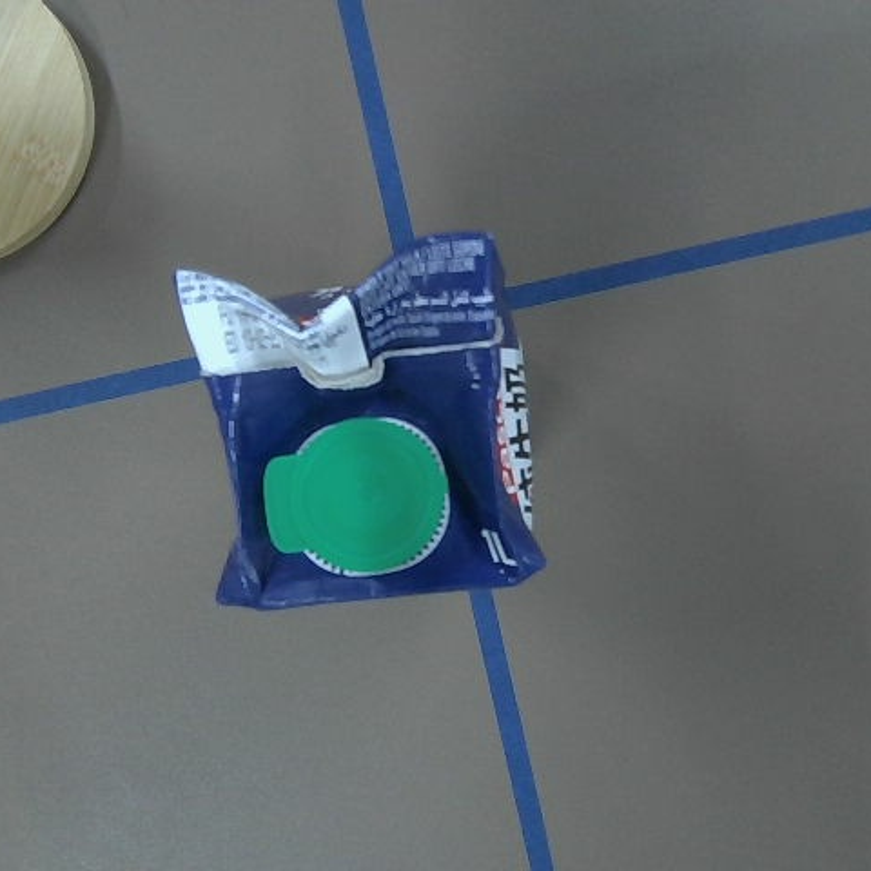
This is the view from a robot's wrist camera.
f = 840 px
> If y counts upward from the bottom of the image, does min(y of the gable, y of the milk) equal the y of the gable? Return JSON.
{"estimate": "no"}
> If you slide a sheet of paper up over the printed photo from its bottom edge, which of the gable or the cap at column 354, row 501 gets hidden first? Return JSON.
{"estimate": "the cap"}
